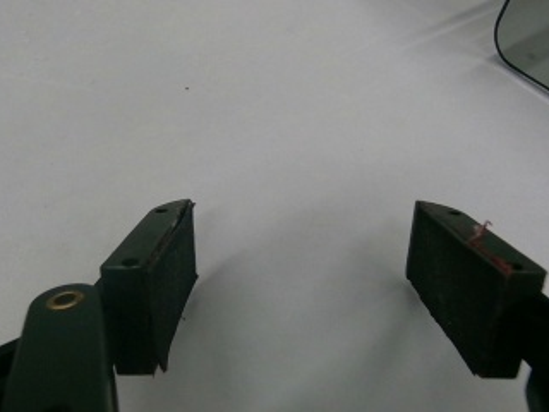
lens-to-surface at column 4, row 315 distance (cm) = 10.5
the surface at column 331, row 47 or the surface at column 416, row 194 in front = surface at column 416, row 194
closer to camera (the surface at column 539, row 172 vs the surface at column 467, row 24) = surface at column 539, row 172
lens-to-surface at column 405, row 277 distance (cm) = 11.0
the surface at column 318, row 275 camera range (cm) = 11.1
